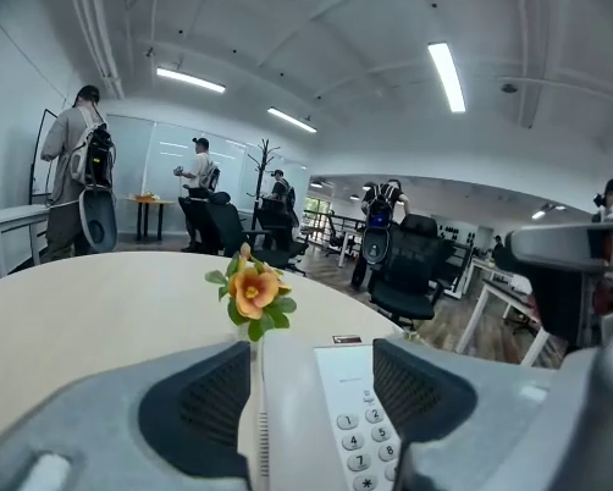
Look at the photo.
I need to know: is the spot at pixel <322, 282> nearer the camera than the spot at pixel <365, 178> is? Return a boolean.
=> True
I need the actual distance from the spot at pixel <322, 282> to the spot at pixel <165, 270>, not the on-screen one. A rough figure will do.
=> 2.3 m
Does the spot at pixel <346, 305> lie beyond 1 m of the camera? Return a boolean.
=> False
How do the spot at pixel <230, 90> and the spot at pixel <285, 324> compare, which is closer to the camera?
=> The spot at pixel <285, 324>
